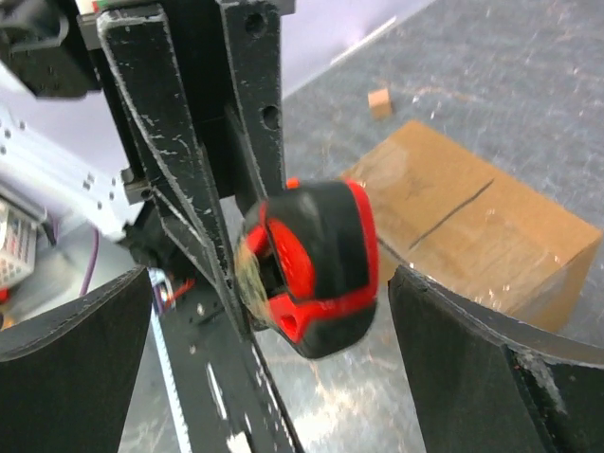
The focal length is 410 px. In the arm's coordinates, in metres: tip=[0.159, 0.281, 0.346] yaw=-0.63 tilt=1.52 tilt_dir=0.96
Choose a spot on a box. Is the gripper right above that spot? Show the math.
Box: at (467, 226)
Going straight down, the gripper lands at: (270, 272)
Error right in the picture ≈ 0.094 m
Error up in the picture ≈ 0.114 m
Picture right, in the arm's axes = (cos(yaw), sin(yaw)) = (cos(-0.63), sin(-0.63)) = (0.808, -0.589)
Picture up, in the arm's axes = (-sin(yaw), cos(yaw)) = (0.589, 0.808)
Move = error right × picture right + error up × picture up = 0.094 × (0.808, -0.589) + 0.114 × (0.589, 0.808) = (0.143, 0.037) m
Goal = tip + move = (0.159, 0.281) + (0.143, 0.037) = (0.302, 0.318) m
Distance to move = √(0.143² + 0.037²) = 0.148 m
Lined up (within 0.02 m)? 0.148 ≥ 0.02, so no
